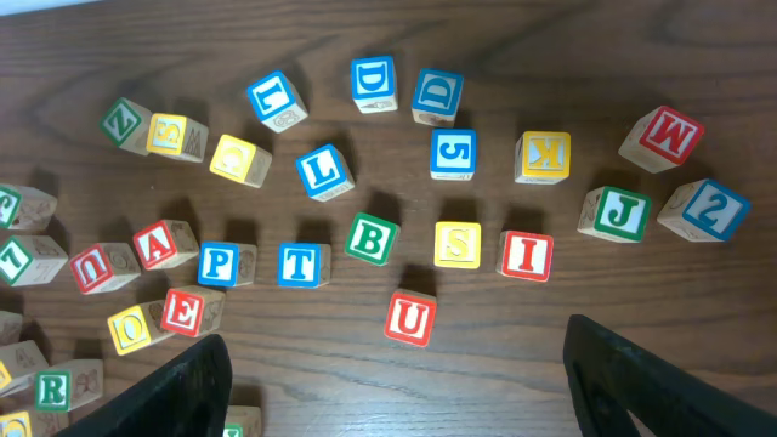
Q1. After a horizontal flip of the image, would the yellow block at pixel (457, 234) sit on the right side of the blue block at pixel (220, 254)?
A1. no

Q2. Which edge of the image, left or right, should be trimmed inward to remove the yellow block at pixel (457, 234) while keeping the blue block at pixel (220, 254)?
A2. right

